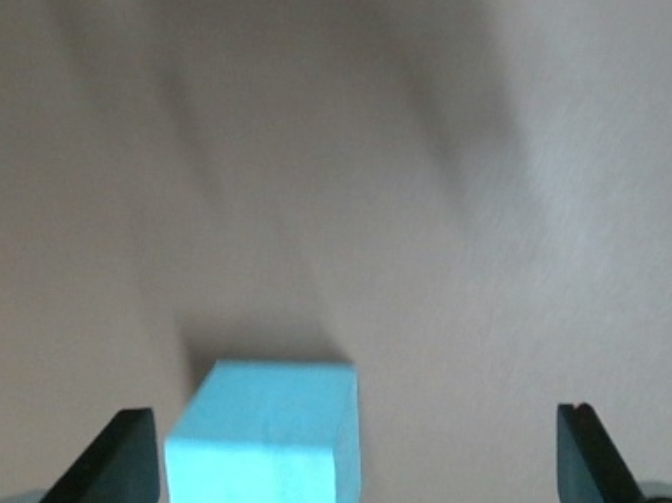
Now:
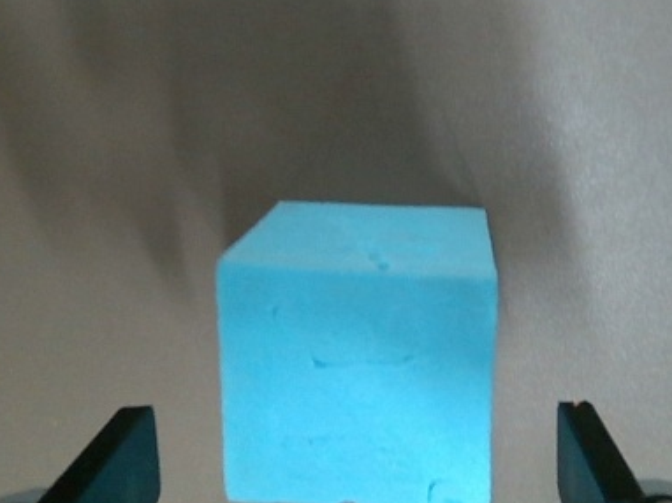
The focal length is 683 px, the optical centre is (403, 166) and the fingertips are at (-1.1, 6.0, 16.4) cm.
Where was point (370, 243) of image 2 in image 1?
[266, 412]
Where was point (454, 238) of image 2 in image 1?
[322, 405]
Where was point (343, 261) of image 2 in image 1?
[245, 432]
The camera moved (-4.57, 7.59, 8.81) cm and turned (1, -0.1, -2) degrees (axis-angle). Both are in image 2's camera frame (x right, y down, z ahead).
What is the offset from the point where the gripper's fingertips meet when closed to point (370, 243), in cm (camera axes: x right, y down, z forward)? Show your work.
Same point in image 1: (266, 412)
Lens distortion: small
With the camera's turn undone = (266, 412) rotated by (-1, 0.1, 2) degrees = (258, 421)
Parallax in y = 421 - 243 = 178 px
Pixels from centre = 421 - 166 = 255 px
Depth = (focal length * move down - pixels from centre * move ahead) / parallax = (683 * 7.59 - 255 * 8.81) / 178 = (5183.97 - 2246.55) / 178 = 2937.42 / 178 = 16.5 cm
Right of the camera = (x - centre x) * depth / focal length = (370 - 403) * 16.5 / 683 = -0.8 cm
Down from the camera = (y - centre y) * depth / focal length = (243 - 166) * 16.5 / 683 = 1.9 cm
From the fingertips = (right, down, depth) - fingertips = (-0.8, 1.9, 16.5) - (-1.1, 6.0, 16.4) = (0.3, -4.1, 0.1) cm
If I closed now, would that point be between the fingertips? no
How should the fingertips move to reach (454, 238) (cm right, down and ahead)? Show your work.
Same point in image 1: (322, 405)
Lens distortion: small
With the camera's turn undone = (322, 405) rotated by (-1, 0.1, 2) degrees = (314, 415)
Parallax in y = 415 - 238 = 177 px
Pixels from centre = 415 - 166 = 249 px
Depth = (focal length * move down - pixels from centre * move ahead) / parallax = (683 * 7.59 - 249 * 8.81) / 177 = (5183.97 - 2193.69) / 177 = 2990.28 / 177 = 16.9 cm
Right of the camera = (x - centre x) * depth / focal length = (454 - 403) * 16.9 / 683 = 1.3 cm
Down from the camera = (y - centre y) * depth / focal length = (238 - 166) * 16.9 / 683 = 1.8 cm
From the fingertips = (right, down, depth) - fingertips = (1.3, 1.8, 16.9) - (-1.1, 6.0, 16.4) = (2.4, -4.2, 0.5) cm
If I closed now, would that point be between the fingertips? no
